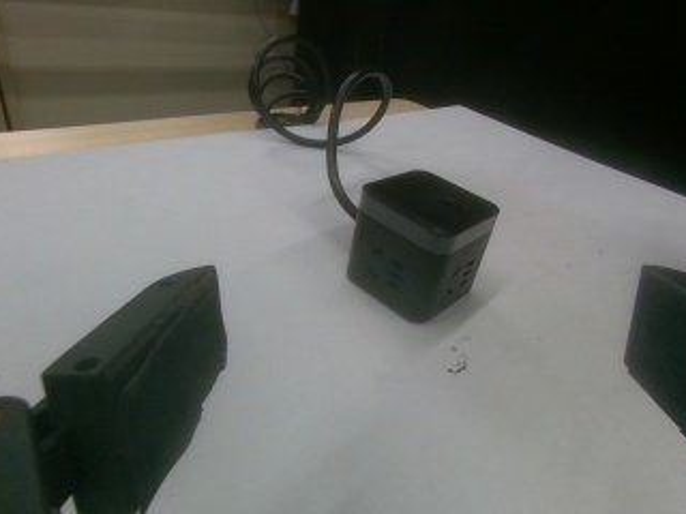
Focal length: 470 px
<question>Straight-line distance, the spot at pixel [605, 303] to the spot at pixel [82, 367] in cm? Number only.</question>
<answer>30.9</answer>
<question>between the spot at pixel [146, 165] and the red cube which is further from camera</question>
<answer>No red cube visible.</answer>
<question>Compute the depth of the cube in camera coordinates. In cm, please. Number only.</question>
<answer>22.3</answer>
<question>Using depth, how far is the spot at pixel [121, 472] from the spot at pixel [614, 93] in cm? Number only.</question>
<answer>76.6</answer>
